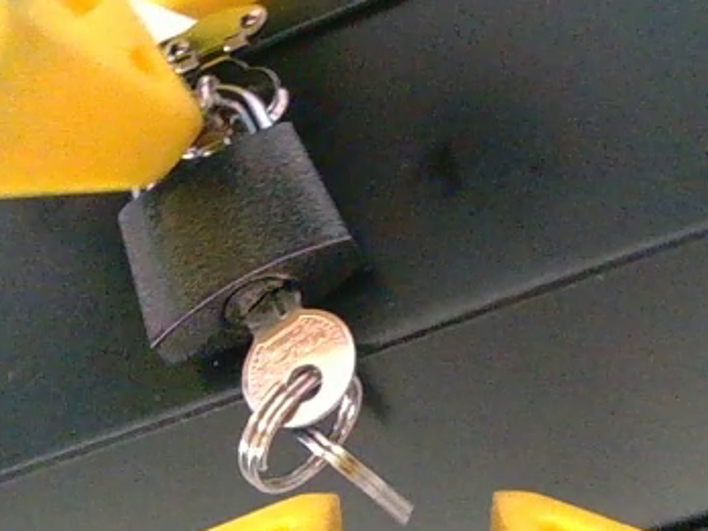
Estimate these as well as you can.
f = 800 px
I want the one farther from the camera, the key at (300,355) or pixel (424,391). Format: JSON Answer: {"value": "pixel (424,391)"}
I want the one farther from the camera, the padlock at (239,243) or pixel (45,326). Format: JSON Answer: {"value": "pixel (45,326)"}
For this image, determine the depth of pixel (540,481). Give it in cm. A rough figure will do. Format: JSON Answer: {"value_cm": 18}
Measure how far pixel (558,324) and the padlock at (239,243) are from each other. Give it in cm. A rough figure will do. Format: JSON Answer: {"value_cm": 5}
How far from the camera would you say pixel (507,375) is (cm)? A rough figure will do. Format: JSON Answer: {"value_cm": 13}
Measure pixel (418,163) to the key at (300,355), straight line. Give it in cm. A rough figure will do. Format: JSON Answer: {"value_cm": 4}
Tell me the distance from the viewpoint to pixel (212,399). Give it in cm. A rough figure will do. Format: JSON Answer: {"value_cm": 12}
